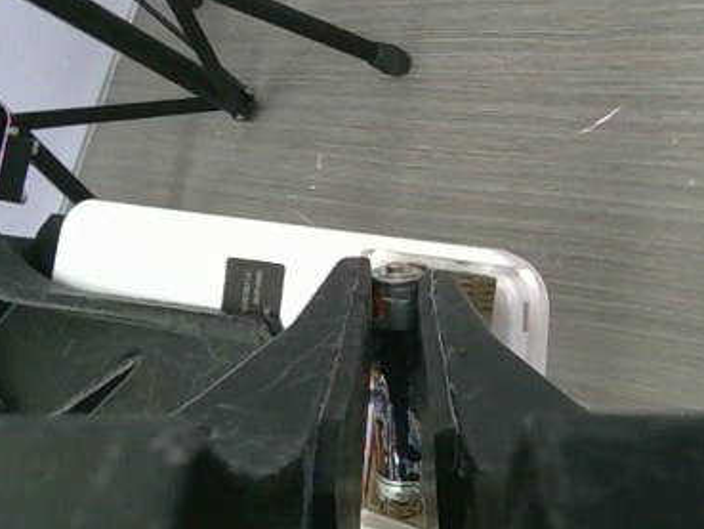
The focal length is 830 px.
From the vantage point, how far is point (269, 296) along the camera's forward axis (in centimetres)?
17.0

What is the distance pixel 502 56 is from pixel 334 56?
0.129 meters

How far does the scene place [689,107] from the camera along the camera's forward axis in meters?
0.405

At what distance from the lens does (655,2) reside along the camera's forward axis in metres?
0.429

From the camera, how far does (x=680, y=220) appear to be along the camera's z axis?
396 millimetres

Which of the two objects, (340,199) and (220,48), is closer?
(340,199)

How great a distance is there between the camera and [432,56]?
1.664 ft

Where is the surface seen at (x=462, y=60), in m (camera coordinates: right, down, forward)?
(0.068, -0.125, 0.494)

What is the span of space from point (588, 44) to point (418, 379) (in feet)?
1.213

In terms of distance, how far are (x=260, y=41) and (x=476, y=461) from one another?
0.566 metres

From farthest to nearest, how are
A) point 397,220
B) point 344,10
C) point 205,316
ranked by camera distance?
point 344,10 → point 397,220 → point 205,316

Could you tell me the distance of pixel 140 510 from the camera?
37mm

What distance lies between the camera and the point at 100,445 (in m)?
0.036

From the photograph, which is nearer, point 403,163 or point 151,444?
point 151,444

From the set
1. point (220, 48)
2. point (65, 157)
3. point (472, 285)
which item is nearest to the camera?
point (472, 285)

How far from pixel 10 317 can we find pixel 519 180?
30.8 centimetres

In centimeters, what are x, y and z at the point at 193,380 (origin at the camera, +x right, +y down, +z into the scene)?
(-3.2, 2.3, 17.2)

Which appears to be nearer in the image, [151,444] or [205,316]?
[151,444]

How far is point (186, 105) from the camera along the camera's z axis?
55.5 cm

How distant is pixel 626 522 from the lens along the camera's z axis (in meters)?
0.032

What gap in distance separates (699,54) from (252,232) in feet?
1.062

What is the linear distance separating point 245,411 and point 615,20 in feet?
1.367

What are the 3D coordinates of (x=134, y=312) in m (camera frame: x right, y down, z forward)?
(-0.046, 0.010, 0.183)
